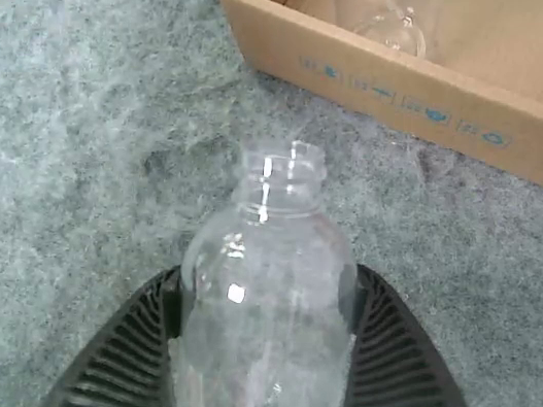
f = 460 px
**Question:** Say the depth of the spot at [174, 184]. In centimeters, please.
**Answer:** Looks like 23.6 cm.

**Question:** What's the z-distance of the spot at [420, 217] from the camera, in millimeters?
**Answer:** Maybe 210 mm.

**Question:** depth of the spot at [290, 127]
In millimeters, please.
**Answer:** I'd estimate 232 mm.

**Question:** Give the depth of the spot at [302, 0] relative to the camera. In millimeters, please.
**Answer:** It's 252 mm away.

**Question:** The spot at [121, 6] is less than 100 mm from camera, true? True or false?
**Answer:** False

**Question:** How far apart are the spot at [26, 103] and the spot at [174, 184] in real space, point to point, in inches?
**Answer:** Around 4.0 in.

